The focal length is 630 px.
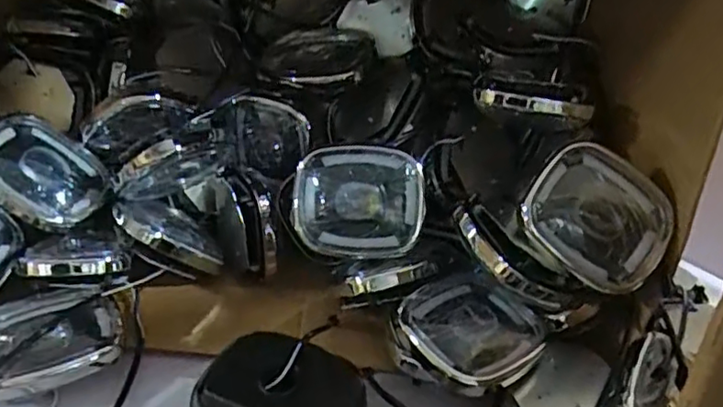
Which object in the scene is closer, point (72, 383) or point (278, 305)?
point (72, 383)

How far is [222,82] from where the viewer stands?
24.69 inches

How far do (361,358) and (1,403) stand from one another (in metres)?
0.279

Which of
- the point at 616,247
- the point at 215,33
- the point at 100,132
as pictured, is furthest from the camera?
the point at 215,33

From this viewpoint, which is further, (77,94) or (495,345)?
(77,94)

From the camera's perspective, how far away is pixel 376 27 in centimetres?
72.2

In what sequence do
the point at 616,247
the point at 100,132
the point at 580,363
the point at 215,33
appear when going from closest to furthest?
1. the point at 616,247
2. the point at 580,363
3. the point at 100,132
4. the point at 215,33

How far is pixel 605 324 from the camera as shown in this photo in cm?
53.3

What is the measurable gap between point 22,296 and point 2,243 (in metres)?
0.057

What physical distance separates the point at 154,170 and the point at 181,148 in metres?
0.034

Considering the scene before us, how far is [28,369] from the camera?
1.521 feet

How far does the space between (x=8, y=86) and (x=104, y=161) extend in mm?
131

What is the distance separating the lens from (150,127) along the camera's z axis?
23.14 inches

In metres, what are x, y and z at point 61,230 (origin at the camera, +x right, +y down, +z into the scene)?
(-0.265, 0.024, 0.553)

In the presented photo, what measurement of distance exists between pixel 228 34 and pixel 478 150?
304mm

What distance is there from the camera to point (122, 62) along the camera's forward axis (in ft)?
2.160

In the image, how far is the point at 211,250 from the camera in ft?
2.006

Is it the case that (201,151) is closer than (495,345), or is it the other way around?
(495,345)

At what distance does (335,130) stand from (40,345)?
1.076ft

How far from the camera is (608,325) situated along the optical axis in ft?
1.750

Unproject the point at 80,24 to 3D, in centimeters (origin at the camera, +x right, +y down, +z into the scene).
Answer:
(-27.8, -17.7, 61.9)

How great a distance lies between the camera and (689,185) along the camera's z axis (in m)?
0.479

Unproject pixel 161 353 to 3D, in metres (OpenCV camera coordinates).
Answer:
(-0.170, 0.128, 0.534)
